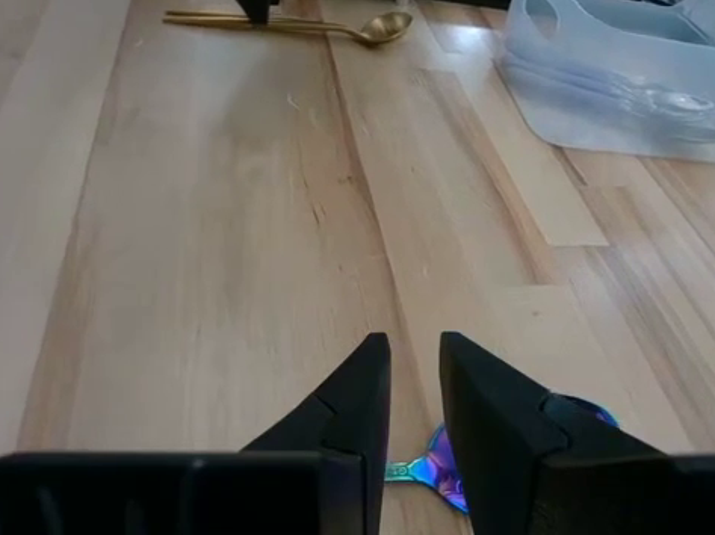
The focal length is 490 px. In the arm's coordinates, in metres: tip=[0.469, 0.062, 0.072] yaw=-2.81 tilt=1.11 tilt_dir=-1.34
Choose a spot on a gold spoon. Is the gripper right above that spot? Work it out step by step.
Gold spoon: pixel (386, 27)
Spot straight below the gripper: (360, 477)
Gap right in the image ≈ 0.009 m
Gap up in the image ≈ 0.318 m
Image right, in the arm's axes = (cos(yaw), sin(yaw)) = (cos(-2.81), sin(-2.81)) = (-0.946, -0.326)
Image up, in the arm's axes = (-sin(yaw), cos(yaw)) = (0.326, -0.946)
Move = gap right × image right + gap up × image up = 0.009 × (-0.946, -0.326) + 0.318 × (0.326, -0.946) = (0.095, -0.304) m
Goal = tip + move = (0.469, 0.062) + (0.095, -0.304) = (0.564, -0.242) m
Length of the move = √(0.095² + (-0.304)²) = 0.318 m
Lined up (within 0.02 m)? 0.318 ≥ 0.02, so no
